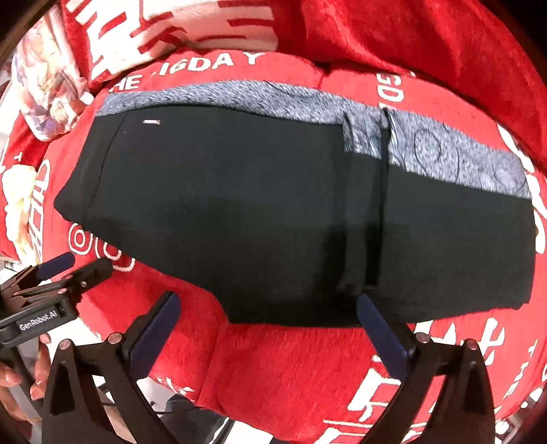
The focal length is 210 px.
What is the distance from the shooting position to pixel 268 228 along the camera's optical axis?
147mm

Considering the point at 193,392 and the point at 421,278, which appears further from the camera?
the point at 193,392

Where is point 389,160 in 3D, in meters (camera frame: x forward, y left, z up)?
(0.136, -0.089, 0.053)

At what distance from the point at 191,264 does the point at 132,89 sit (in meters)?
0.297

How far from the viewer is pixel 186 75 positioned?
210 millimetres

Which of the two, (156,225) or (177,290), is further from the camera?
(177,290)

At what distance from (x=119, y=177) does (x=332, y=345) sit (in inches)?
9.54

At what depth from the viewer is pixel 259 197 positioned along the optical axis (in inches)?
5.99

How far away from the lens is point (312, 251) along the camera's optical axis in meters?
0.142

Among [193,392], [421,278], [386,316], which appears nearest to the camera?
[386,316]

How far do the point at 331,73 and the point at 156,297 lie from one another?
33.3 cm

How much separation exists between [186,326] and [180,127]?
18.6 cm

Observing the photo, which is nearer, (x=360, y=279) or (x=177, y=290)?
(x=360, y=279)

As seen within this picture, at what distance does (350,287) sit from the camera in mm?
136

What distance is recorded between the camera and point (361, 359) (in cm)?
14.5

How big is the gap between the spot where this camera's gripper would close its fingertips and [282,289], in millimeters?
19

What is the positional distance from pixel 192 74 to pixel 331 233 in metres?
0.264

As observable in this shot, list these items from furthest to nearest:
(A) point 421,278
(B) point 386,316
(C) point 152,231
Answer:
(C) point 152,231 > (A) point 421,278 > (B) point 386,316

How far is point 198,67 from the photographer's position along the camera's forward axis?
0.690 feet

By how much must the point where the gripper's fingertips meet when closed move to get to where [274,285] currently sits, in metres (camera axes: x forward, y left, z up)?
(0.017, -0.002, -0.001)

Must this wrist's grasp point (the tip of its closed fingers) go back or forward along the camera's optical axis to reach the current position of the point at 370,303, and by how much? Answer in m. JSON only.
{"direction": "back", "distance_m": 0.034}

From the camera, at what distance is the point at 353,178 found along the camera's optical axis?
147mm

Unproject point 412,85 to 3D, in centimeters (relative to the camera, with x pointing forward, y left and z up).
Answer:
(17.1, -17.5, 18.1)

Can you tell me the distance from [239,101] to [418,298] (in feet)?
0.732

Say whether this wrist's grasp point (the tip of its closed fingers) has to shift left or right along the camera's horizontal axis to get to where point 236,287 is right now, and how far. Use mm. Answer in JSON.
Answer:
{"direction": "left", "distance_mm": 26}

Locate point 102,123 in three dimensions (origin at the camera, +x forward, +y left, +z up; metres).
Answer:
(0.178, 0.211, 0.135)

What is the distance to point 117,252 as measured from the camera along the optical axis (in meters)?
0.190
